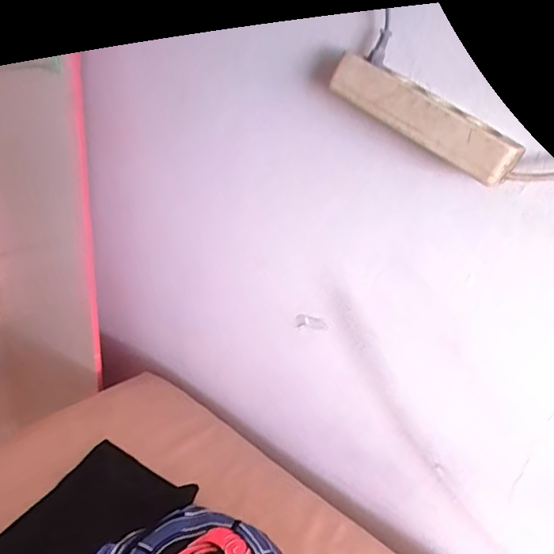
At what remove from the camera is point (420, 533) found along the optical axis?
2.341 feet

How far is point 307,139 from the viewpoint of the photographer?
0.994 meters

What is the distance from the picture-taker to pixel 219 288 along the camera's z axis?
1.139 m

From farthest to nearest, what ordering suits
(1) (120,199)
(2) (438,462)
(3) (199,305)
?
(3) (199,305) → (1) (120,199) → (2) (438,462)

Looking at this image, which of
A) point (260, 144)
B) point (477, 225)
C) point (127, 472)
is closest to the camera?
point (477, 225)

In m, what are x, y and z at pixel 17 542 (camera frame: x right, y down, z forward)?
(-0.319, 0.326, 0.621)

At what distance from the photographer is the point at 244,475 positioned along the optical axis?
0.783m

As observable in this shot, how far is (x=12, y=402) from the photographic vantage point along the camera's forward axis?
127.1 centimetres

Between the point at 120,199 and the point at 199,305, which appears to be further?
the point at 199,305

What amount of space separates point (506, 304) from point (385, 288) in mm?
139

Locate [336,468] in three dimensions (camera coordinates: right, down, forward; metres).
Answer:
(0.094, 0.301, 0.795)

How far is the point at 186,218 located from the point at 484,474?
65.2 centimetres

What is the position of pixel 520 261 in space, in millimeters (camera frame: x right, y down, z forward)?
(250, -16, 519)

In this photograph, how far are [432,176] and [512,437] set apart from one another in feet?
1.036

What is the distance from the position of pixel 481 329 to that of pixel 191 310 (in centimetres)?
74.6

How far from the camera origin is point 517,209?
1.657 ft

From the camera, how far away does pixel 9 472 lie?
69.5 centimetres

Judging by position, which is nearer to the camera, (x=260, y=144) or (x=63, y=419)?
(x=63, y=419)

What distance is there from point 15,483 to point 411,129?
676mm

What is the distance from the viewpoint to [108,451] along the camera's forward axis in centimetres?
77.5

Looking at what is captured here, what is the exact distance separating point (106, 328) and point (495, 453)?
2.851ft

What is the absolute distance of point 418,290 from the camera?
1.972ft

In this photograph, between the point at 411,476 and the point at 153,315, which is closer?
the point at 411,476
